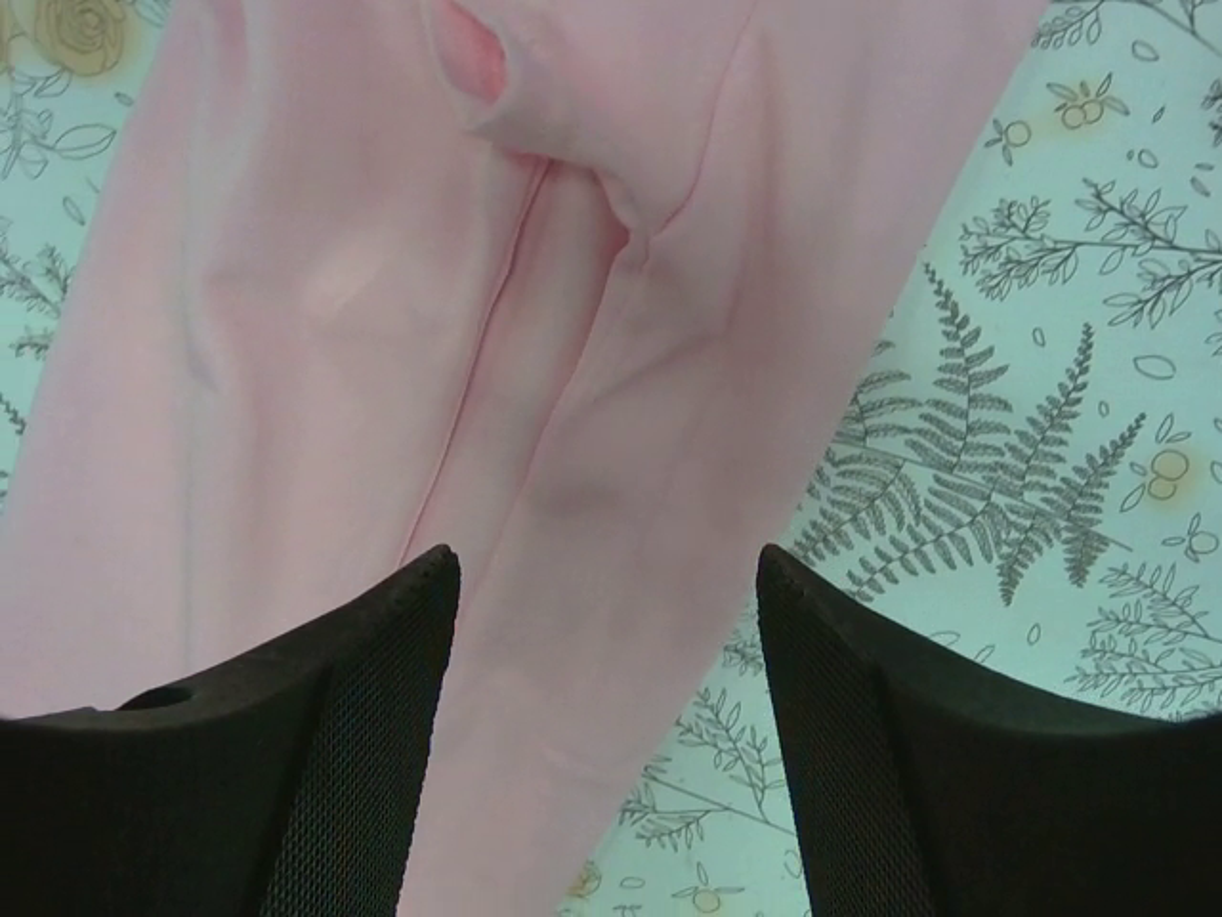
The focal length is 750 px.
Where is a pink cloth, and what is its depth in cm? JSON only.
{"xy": [520, 281], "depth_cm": 20.5}
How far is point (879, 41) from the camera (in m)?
0.178
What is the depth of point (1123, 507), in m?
0.199
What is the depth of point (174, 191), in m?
0.210
